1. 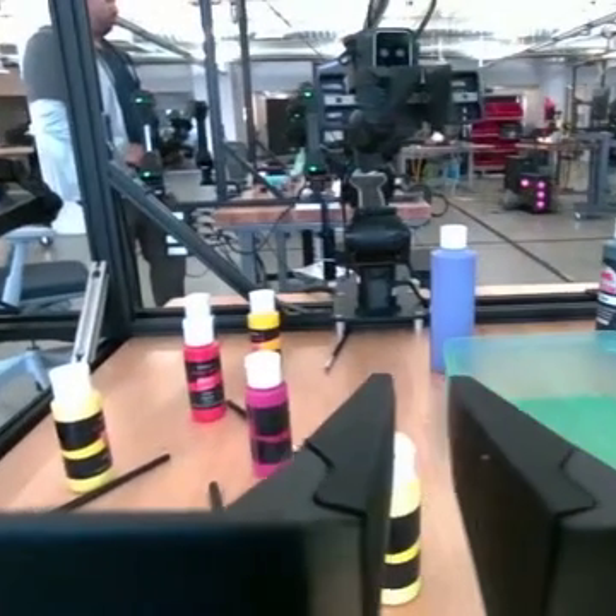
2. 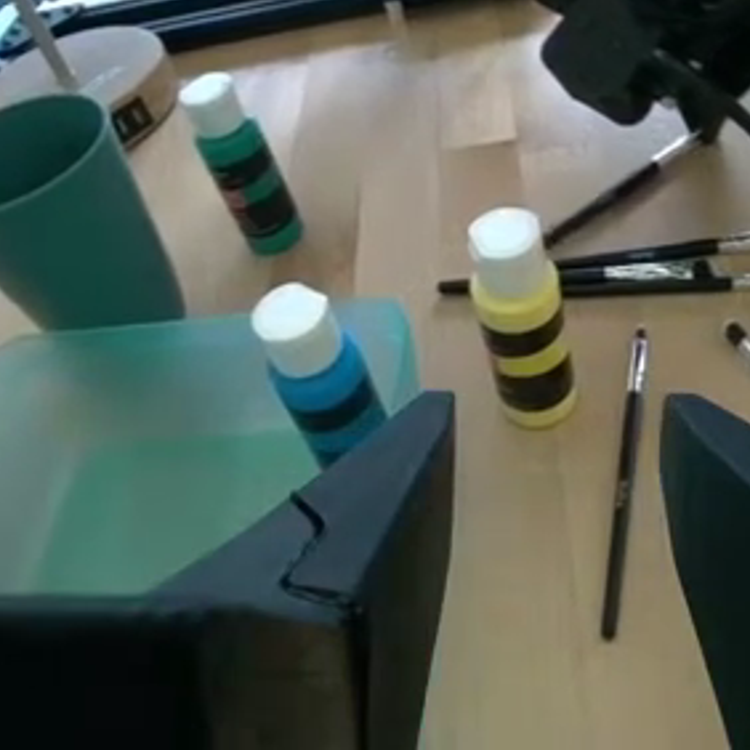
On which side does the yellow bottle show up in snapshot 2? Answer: Right.
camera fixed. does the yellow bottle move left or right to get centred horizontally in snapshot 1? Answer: Right.
